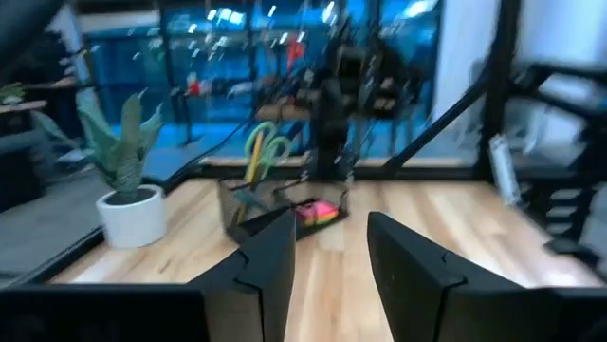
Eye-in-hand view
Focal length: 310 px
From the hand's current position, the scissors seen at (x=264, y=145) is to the left.
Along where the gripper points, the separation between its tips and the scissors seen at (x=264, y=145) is 40.3 cm.
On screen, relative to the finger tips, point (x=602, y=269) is lower.
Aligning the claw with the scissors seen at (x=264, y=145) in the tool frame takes 8.1 cm left and 7.6 cm down.
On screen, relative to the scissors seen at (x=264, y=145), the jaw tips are lower.
